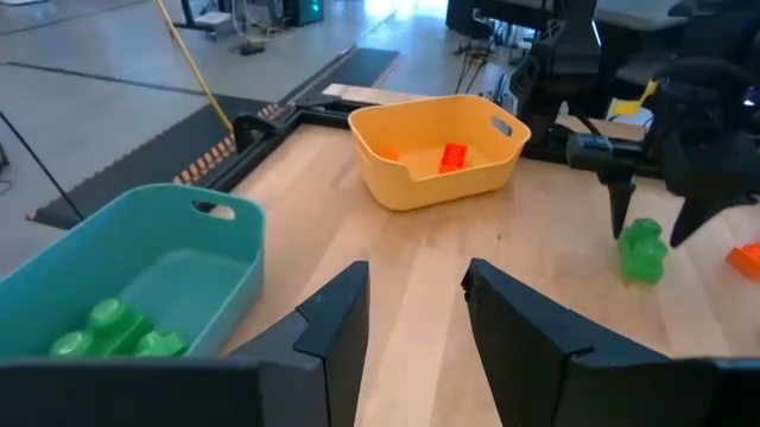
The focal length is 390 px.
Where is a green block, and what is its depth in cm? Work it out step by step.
Position in the image: (643, 248)
Opposite edges: (636, 279), (649, 218)
Span in pixels = √((649 − 636)² + (279 − 218)²) = 62 px
Actual span ≈ 6.5 cm
Distance = focal length × actual span / span in pixels = 390 × 6.5 / 62 = 40.9 cm
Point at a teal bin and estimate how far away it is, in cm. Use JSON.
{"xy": [159, 255], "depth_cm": 37.8}
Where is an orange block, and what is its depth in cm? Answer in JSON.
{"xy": [742, 256], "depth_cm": 39.3}
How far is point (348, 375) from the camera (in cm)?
7.7
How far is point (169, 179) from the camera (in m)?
1.94
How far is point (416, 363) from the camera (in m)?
0.31
